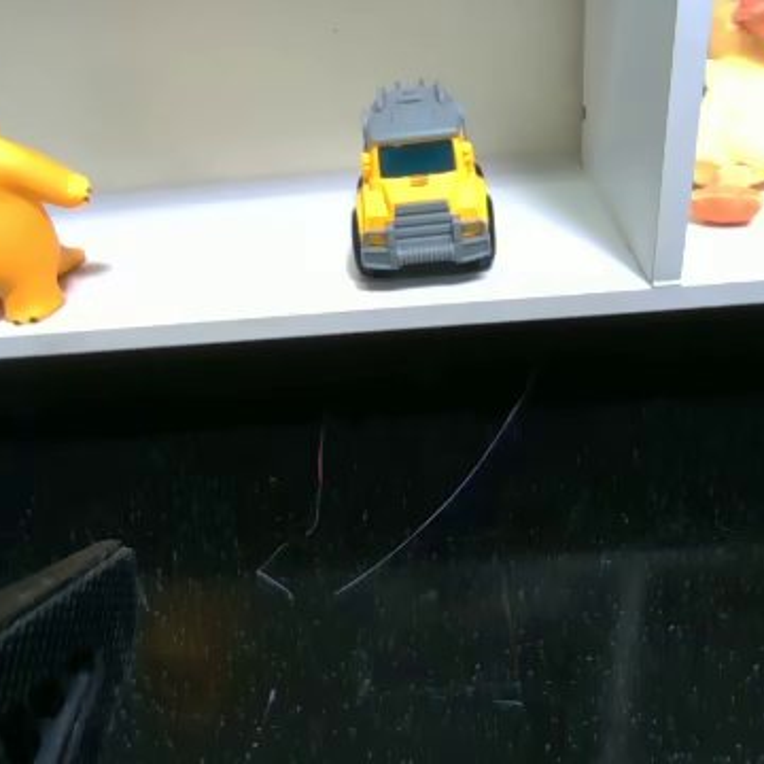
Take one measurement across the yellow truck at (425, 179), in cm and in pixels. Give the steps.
True span ≈ 5.1 cm
Edge pixels: (357, 184), (481, 175)
Apparent span = √((481 - 357)² + (184 - 175)²) = 124 px
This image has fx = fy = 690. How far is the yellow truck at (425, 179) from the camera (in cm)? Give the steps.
Distance from the camera = focal length × true span / apparent span = 690 × 5.1 / 124 = 28.4 cm
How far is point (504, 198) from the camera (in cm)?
38.8
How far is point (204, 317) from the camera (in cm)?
30.3
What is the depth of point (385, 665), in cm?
25.9
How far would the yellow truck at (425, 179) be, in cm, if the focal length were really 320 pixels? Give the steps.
Distance from the camera = focal length × true span / apparent span = 320 × 5.1 / 124 = 13.2 cm
